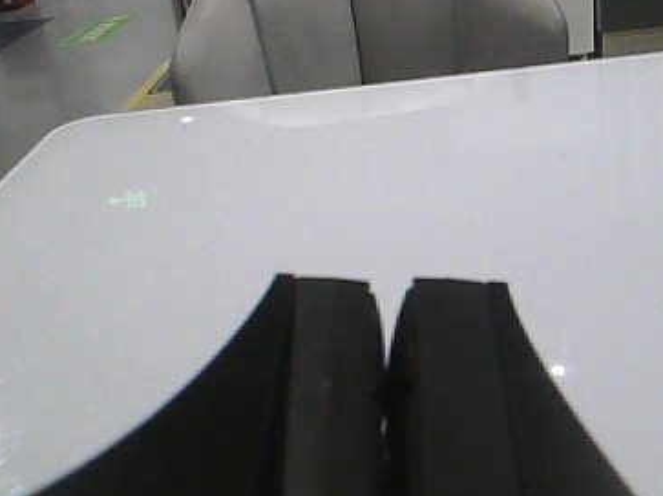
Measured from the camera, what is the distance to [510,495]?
78 mm

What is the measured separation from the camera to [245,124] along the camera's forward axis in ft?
2.767

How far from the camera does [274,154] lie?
76.3 centimetres

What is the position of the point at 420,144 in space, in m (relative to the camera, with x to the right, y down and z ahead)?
(0.074, -0.085, 0.732)

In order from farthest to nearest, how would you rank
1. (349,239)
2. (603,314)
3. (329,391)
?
(349,239) > (603,314) > (329,391)

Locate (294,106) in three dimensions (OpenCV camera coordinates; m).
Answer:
(-0.036, -0.139, 0.877)

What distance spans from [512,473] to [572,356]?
0.377m

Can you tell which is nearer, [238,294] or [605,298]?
[605,298]

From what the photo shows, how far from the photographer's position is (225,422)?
8.5cm

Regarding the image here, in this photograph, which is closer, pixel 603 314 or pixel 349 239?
pixel 603 314

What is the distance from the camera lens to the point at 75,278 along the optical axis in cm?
60.0

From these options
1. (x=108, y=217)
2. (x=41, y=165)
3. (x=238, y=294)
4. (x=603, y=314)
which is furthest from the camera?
(x=41, y=165)

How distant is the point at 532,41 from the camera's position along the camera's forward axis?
1054 millimetres

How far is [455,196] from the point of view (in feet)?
2.066

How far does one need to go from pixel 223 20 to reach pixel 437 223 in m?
0.588

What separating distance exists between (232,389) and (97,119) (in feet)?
2.839

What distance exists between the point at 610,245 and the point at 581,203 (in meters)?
0.063

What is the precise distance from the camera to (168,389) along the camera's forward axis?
18.56 inches

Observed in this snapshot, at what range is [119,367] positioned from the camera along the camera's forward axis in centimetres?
49.7

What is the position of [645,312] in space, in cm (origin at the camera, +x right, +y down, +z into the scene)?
(16.3, 3.4, 46.5)

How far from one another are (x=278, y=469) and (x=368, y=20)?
112.2 centimetres

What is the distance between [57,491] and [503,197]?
0.563 m

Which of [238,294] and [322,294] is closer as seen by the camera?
[322,294]
